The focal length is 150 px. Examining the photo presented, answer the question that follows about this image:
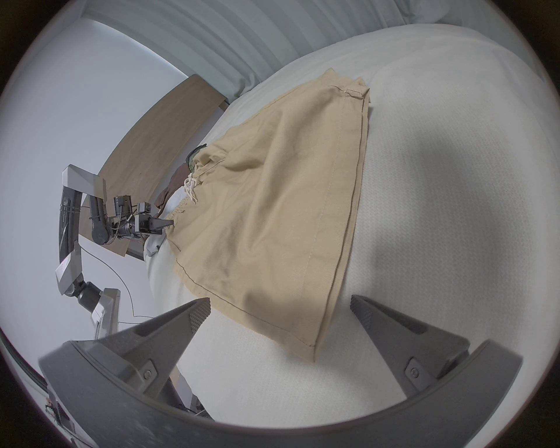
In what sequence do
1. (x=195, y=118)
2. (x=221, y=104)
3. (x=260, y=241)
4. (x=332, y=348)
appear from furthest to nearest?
1. (x=221, y=104)
2. (x=195, y=118)
3. (x=260, y=241)
4. (x=332, y=348)

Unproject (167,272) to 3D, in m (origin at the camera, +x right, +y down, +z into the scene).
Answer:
(-0.249, 0.106, 0.280)

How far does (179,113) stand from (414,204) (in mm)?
1409

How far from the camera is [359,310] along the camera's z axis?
0.216 ft

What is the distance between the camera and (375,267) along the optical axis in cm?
7.3

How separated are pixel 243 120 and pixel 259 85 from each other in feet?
2.347

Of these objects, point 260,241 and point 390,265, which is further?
point 260,241

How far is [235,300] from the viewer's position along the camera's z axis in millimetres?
119

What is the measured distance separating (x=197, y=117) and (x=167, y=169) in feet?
1.614

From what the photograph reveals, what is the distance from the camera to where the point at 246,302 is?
11.2 centimetres

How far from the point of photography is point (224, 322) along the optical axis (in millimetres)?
122

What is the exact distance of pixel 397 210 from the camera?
7.6 cm

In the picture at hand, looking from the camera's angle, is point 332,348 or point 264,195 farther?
point 264,195

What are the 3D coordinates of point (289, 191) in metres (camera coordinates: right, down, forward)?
(0.008, -0.029, 0.130)

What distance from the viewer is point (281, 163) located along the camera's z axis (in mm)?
129

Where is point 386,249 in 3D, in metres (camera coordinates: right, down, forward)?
(0.060, 0.014, 0.073)

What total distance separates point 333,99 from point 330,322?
0.196 meters

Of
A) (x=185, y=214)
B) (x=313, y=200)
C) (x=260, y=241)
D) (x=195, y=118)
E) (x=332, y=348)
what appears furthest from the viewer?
(x=195, y=118)

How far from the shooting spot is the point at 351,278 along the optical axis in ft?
0.261

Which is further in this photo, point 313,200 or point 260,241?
point 260,241

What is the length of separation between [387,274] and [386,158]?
0.081 m

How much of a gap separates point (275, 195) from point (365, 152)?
85mm

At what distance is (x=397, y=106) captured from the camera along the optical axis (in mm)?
96
